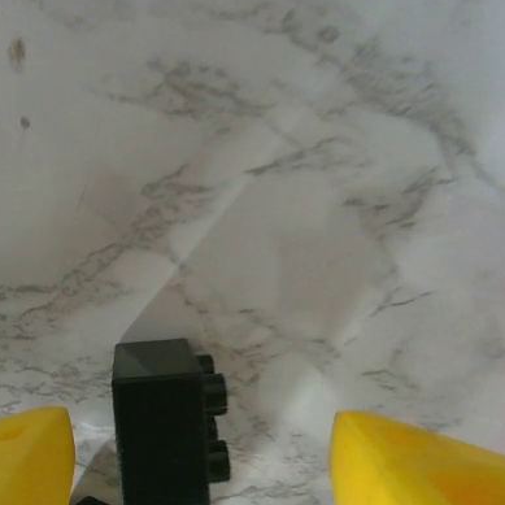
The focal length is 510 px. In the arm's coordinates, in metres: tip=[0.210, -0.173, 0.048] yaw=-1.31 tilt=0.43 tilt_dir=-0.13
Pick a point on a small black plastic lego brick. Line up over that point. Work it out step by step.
Small black plastic lego brick: at (168, 388)
Going straight down, the gripper lands at: (194, 414)
Error right in the picture ≈ -0.006 m
Error up in the picture ≈ 0.006 m
Picture right, in the arm's axes = (cos(yaw), sin(yaw)) = (cos(-1.31), sin(-1.31)) = (0.258, -0.966)
Picture up, in the arm's axes = (-sin(yaw), cos(yaw)) = (0.966, 0.258)
Move = error right × picture right + error up × picture up = -0.006 × (0.258, -0.966) + 0.006 × (0.966, 0.258) = (0.004, 0.007) m
New position = tip + move = (0.210, -0.173) + (0.004, 0.007) = (0.214, -0.166) m
Distance to move = √(0.004² + 0.007²) = 0.008 m
Lined up before moving (within 0.02 m)? 0.008 < 0.02, so yes
